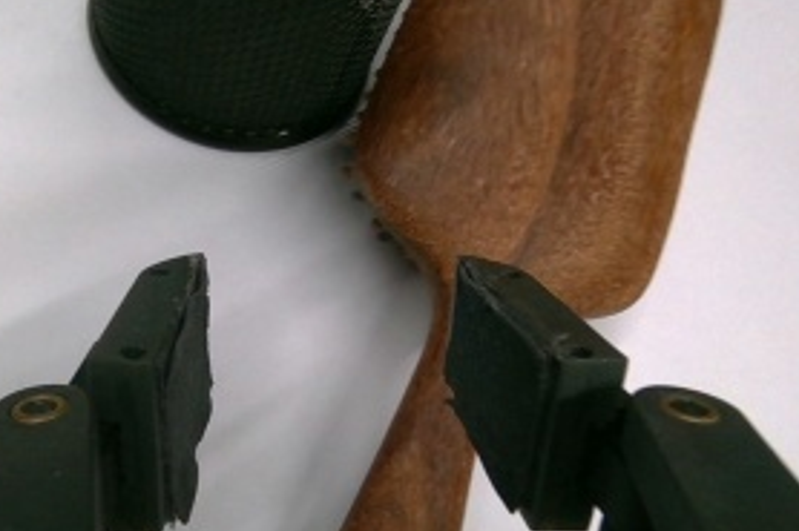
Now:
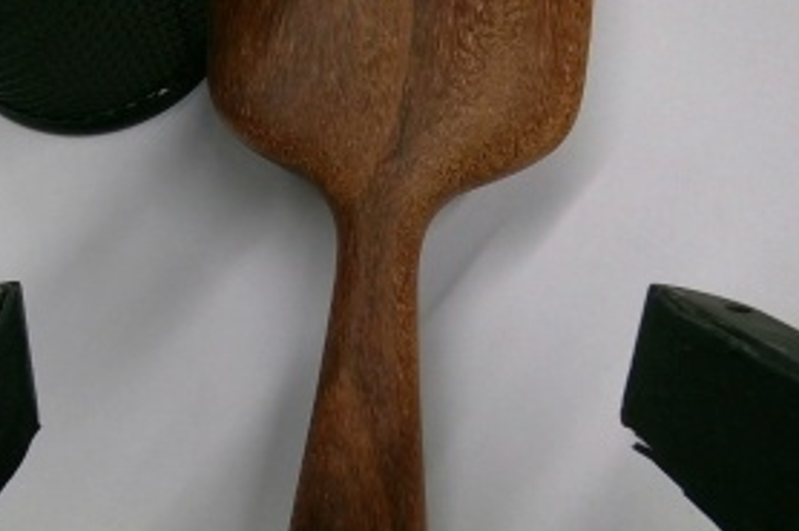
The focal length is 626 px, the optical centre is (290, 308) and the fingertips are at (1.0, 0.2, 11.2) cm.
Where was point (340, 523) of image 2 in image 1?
out of view
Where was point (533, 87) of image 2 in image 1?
[627, 255]
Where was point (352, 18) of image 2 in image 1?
[508, 142]
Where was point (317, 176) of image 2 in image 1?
[438, 261]
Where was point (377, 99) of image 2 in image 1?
[512, 215]
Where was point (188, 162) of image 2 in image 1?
[285, 203]
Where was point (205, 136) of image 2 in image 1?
[306, 186]
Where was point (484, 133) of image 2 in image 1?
[584, 277]
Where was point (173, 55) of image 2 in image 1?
[309, 107]
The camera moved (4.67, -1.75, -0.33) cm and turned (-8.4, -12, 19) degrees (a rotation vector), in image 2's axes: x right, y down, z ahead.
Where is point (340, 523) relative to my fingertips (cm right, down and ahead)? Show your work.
Same point in image 1: out of view, so can't triangulate
Estimated depth: about 12.3 cm
Right of the camera = (x - centre x) * depth / focal length = (340 - 290) * 12.3 / 626 = 1.0 cm
Down from the camera = (y - centre y) * depth / focal length = (523 - 308) * 12.3 / 626 = 4.2 cm
Offset = (right, down, depth) - fingertips = (1.0, 4.2, 12.3) - (1.0, 0.2, 11.2) = (0.0, 4.0, 1.1) cm
Between the fingers? no
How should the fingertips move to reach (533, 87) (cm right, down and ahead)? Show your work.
Same point in image 1: (627, 255)
Lens distortion: small
Corrected for the turn = (627, 255) rotated by (8.4, 12, -19) degrees = (775, -7)
Parallax in x = 775 - 533 = 242 px
Pixels from centre = 775 - 290 = 485 px
Depth = (focal length * move right - pixels from centre * move ahead) / parallax = (626 * 4.67 - 485 * (-0.33)) / 242 = (2923.42 - (-160.05)) / 242 = 3083.47 / 242 = 12.7 cm
Right of the camera = (x - centre x) * depth / focal length = (533 - 290) * 12.7 / 626 = 4.9 cm
Down from the camera = (y - centre y) * depth / focal length = (87 - 308) * 12.7 / 626 = -4.5 cm
Offset = (right, down, depth) - fingertips = (4.9, -4.5, 12.7) - (1.0, 0.2, 11.2) = (3.9, -4.7, 1.5) cm
Between the fingers? no
